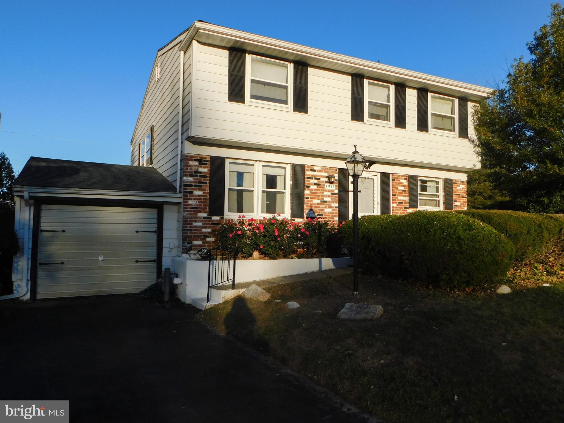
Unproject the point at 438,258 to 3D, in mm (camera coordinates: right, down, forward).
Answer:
(2421, 723, 6348)

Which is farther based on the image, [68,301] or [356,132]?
[356,132]

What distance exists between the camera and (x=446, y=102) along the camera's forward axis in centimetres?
1295

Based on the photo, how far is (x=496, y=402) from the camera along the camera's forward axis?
3385 mm

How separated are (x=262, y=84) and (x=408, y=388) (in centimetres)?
834

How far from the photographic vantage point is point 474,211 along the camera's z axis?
8.27 m

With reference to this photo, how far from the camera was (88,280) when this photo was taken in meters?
9.34

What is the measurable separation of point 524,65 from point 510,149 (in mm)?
2562

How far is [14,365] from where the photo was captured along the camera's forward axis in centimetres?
490

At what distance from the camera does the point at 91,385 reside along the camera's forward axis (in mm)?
4301

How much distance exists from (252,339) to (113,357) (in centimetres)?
183

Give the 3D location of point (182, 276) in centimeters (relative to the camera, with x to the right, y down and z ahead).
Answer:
(-212, 139, 873)

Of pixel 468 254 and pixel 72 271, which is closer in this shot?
pixel 468 254

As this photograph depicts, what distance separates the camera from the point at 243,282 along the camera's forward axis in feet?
28.9

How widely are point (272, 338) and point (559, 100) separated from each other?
33.2 feet

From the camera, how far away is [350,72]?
11.4 m

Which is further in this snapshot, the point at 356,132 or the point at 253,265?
the point at 356,132

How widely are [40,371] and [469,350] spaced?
189 inches

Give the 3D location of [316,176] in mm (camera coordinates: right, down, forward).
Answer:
(912, -927, 10992)

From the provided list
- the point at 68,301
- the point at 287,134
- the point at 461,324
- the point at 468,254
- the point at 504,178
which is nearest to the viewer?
the point at 461,324

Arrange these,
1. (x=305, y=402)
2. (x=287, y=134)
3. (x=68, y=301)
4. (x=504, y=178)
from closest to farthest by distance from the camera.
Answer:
(x=305, y=402) < (x=68, y=301) < (x=287, y=134) < (x=504, y=178)

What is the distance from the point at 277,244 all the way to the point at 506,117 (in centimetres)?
843

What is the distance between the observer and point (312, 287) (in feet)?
25.6
